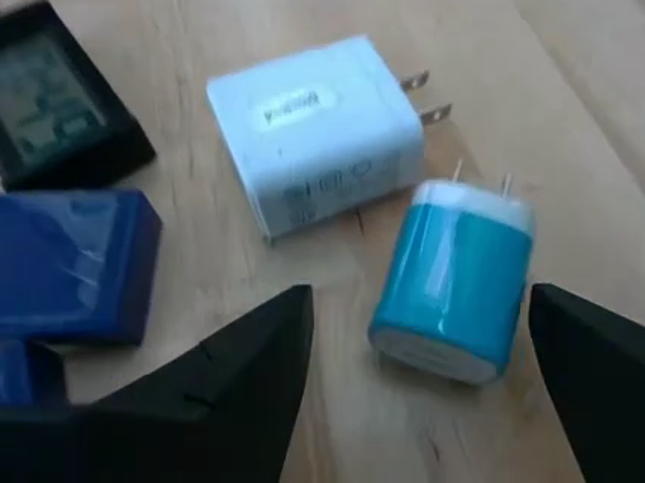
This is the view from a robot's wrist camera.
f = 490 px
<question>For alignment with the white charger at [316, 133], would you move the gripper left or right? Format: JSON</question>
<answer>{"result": "left"}</answer>
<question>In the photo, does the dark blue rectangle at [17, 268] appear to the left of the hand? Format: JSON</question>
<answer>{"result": true}</answer>
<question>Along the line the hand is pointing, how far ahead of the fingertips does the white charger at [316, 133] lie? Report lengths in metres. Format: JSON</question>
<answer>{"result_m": 0.011}</answer>
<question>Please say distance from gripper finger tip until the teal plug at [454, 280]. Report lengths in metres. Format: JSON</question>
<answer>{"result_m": 0.019}</answer>
